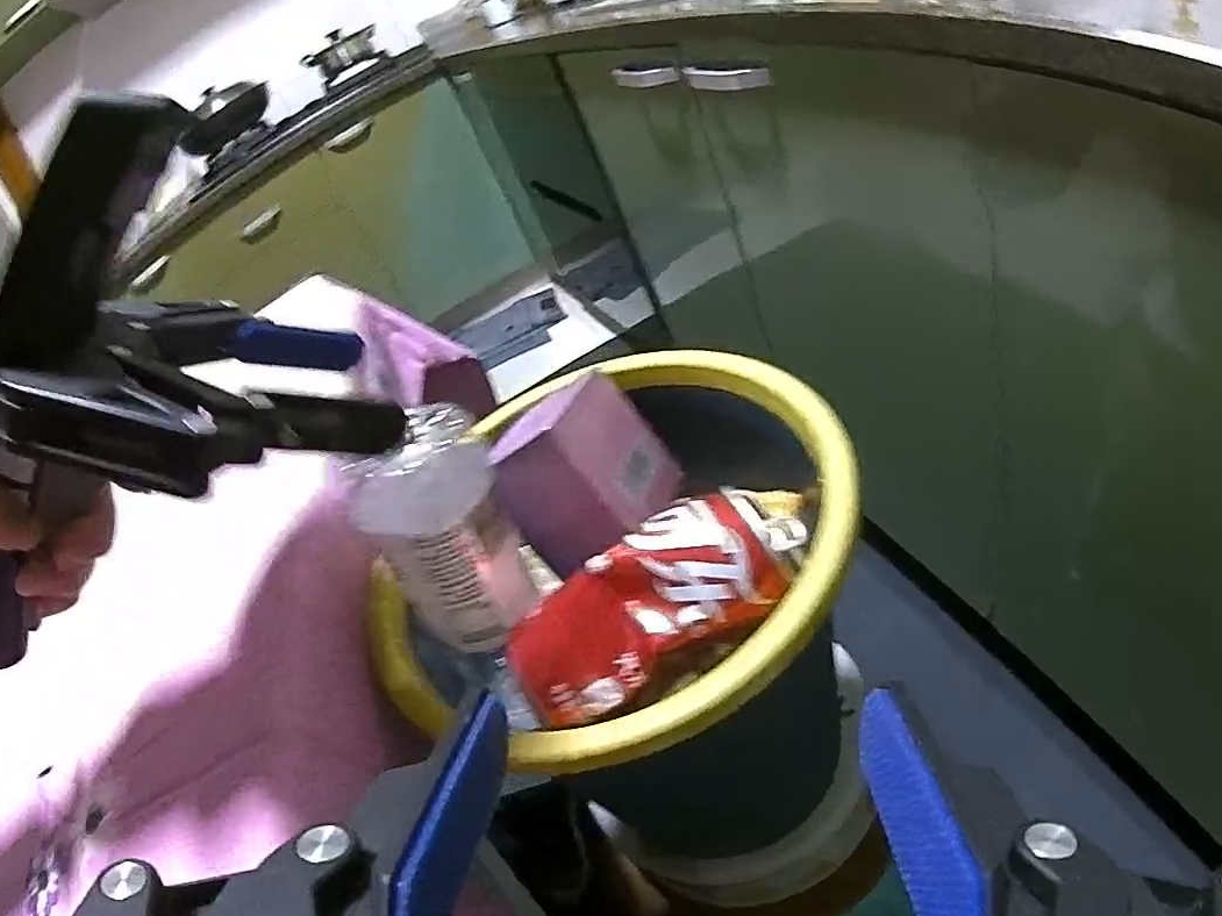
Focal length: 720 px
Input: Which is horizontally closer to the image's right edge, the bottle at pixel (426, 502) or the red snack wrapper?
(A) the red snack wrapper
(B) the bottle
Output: (A)
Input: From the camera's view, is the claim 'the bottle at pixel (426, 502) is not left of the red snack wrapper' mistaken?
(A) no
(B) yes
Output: (B)
